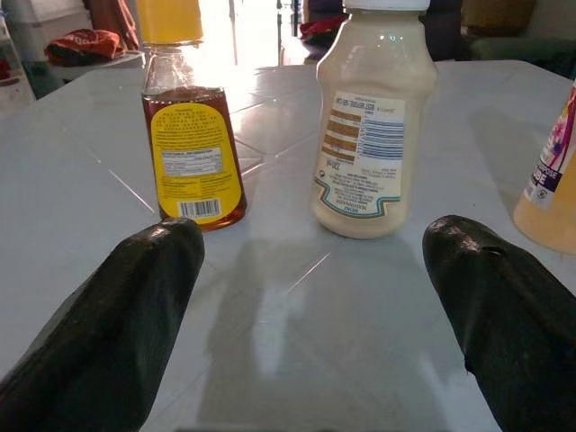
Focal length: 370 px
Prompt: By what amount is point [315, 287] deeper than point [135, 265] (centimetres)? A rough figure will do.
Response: Roughly 13 cm.

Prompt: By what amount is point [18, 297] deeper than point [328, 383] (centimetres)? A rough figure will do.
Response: Roughly 5 cm.

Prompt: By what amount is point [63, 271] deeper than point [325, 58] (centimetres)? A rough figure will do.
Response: Roughly 3 cm.

